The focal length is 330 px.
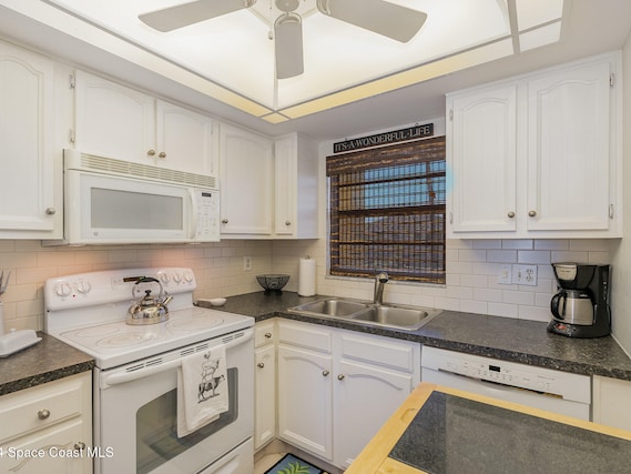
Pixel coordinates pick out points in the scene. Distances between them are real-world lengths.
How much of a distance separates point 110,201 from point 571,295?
225cm

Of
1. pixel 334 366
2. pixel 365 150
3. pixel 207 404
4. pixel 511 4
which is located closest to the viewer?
pixel 511 4

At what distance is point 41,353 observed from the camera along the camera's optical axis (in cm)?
134

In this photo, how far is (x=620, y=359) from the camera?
4.13ft

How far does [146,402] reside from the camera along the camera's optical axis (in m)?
1.40

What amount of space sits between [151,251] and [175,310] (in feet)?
1.35

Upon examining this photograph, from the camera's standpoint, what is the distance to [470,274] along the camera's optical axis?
206cm

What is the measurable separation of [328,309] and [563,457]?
1.85 metres

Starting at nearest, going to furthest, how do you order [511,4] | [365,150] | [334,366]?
[511,4] < [334,366] < [365,150]

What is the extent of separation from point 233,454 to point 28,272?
139 centimetres

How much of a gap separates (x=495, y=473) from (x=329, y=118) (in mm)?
2024

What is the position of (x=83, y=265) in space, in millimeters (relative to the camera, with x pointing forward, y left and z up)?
(1823, 1272, -158)

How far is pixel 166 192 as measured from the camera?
184 centimetres

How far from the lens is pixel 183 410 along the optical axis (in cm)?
148

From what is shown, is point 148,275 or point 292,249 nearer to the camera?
point 148,275

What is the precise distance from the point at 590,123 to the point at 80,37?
2.23 metres

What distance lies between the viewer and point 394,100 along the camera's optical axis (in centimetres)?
193

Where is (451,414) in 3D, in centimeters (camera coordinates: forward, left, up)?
(89, -37, -48)

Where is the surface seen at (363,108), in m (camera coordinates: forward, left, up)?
(2.05, -0.29, 0.80)

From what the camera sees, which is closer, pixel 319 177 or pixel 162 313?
pixel 162 313

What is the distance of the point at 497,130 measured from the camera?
1701 millimetres

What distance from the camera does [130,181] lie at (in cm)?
168

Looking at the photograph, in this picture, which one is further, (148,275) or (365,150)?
(365,150)
